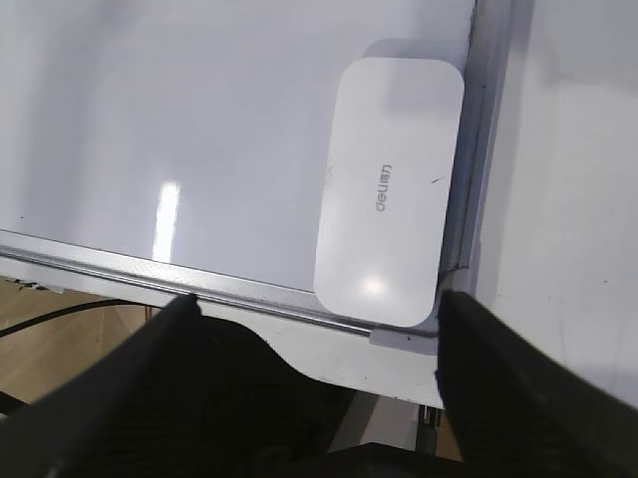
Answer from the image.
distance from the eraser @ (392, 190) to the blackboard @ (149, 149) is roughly 0.16 m
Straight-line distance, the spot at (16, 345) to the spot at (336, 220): 1.60 m.
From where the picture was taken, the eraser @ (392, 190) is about 0.24 m away.
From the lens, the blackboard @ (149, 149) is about 0.31 m away.
